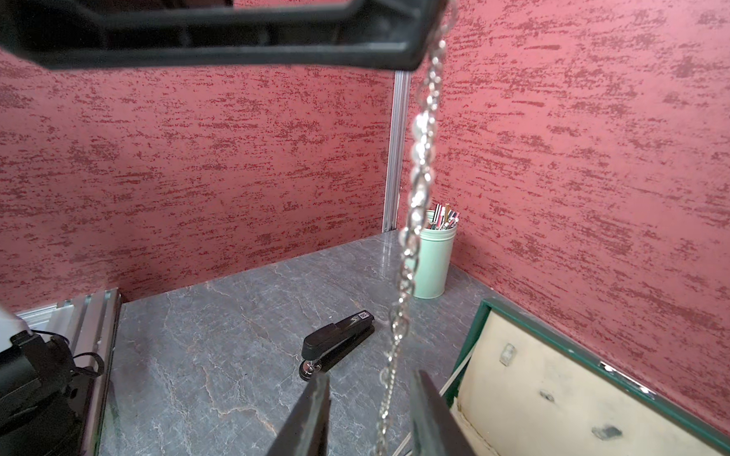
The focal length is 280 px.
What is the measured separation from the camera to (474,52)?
24.05 inches

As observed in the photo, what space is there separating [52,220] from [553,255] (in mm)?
948

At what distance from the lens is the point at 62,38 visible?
0.173 feet

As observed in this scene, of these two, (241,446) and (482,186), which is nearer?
(241,446)

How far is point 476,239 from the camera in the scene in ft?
2.306

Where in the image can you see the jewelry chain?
(419, 158)

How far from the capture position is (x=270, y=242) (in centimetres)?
75.2

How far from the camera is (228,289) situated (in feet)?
1.991

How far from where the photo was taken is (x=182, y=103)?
541 mm

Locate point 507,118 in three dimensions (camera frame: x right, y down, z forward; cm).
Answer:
(29.9, -21.3, 57.9)

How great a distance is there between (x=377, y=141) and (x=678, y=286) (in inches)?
27.01

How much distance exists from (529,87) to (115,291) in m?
0.918

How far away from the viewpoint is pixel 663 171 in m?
0.408

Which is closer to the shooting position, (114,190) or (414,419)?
(414,419)

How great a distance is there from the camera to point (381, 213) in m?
0.945

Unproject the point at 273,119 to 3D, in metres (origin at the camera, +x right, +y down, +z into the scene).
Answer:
(-0.212, -0.236, 0.645)

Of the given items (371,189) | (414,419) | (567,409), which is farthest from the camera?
(371,189)

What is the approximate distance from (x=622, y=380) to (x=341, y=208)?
71.3 centimetres
